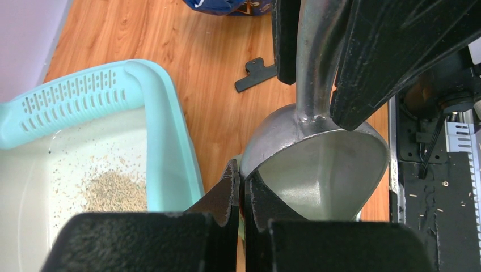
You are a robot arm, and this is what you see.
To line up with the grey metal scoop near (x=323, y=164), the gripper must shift right.
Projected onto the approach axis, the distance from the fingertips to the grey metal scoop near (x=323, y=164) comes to 0.6 centimeters.
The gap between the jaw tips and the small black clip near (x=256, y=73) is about 34.6 centimeters.
